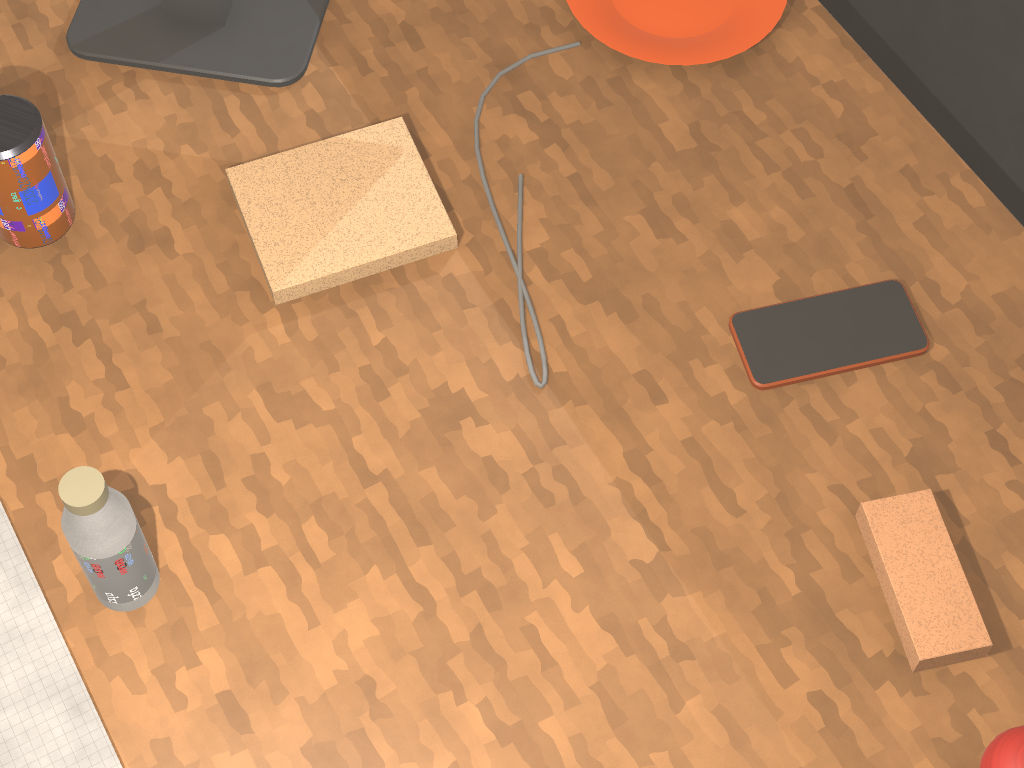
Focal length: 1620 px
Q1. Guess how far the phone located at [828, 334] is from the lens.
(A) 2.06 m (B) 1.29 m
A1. B

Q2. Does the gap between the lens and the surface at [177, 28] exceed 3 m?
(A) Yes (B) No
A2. B

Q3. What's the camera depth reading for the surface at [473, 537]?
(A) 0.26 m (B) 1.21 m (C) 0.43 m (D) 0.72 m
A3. B

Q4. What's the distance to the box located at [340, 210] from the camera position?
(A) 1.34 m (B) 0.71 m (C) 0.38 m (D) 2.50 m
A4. A

